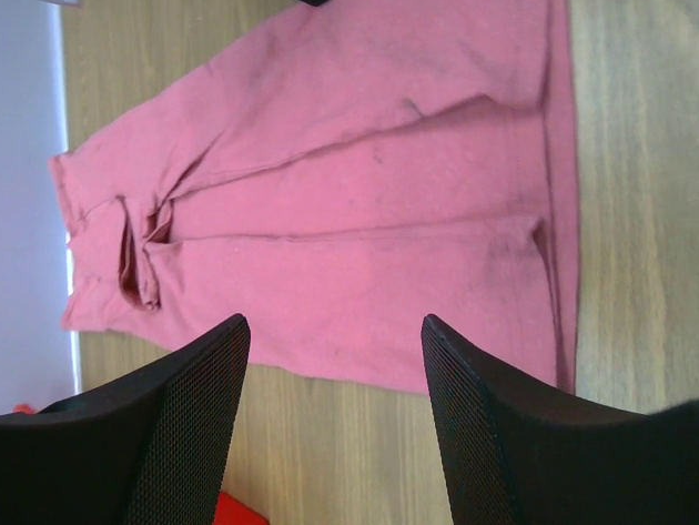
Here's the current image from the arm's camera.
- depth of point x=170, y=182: 41.2 centimetres.
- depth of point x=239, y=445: 39.3 centimetres.
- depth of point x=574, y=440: 4.7 centimetres.
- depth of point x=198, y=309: 41.0 centimetres.
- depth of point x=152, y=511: 7.8 centimetres.
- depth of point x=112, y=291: 50.3 centimetres.
